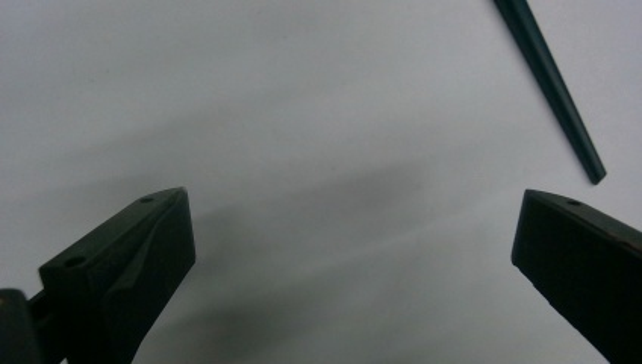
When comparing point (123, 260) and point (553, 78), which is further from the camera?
point (553, 78)

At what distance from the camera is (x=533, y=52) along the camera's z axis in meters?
0.119

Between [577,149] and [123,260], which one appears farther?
[577,149]

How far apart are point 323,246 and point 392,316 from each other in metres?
0.037

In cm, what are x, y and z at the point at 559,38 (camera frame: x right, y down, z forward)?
(8.9, -5.4, 12.2)

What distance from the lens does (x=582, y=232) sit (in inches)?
2.79

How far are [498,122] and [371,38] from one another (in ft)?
0.183

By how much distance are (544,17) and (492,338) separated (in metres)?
0.122

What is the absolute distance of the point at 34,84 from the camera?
0.095m

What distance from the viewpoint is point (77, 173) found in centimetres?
9.8

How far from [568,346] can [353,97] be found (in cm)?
12.2

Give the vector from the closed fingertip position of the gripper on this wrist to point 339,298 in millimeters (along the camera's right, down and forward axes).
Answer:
(-4, 33, 1)

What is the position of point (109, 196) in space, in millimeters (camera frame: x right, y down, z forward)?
(-65, 4, 100)

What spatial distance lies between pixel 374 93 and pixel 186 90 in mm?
61

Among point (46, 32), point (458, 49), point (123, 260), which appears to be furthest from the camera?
point (458, 49)

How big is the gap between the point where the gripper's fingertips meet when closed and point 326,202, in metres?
0.009

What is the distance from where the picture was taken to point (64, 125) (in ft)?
0.318

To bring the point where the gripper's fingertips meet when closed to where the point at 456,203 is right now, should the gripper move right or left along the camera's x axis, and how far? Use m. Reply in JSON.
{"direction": "right", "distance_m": 0.039}

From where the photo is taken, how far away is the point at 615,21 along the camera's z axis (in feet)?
0.412

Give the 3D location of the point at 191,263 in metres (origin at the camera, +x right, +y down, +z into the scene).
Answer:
(-0.041, 0.026, 0.103)

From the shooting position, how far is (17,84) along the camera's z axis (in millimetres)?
95

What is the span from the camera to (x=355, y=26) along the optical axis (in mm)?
110

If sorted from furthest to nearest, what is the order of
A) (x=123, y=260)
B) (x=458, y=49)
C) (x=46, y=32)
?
1. (x=458, y=49)
2. (x=46, y=32)
3. (x=123, y=260)

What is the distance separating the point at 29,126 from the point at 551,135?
0.577ft

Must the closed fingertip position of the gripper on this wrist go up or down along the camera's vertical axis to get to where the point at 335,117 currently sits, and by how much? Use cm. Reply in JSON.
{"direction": "up", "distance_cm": 2.8}

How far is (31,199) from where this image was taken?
0.096m
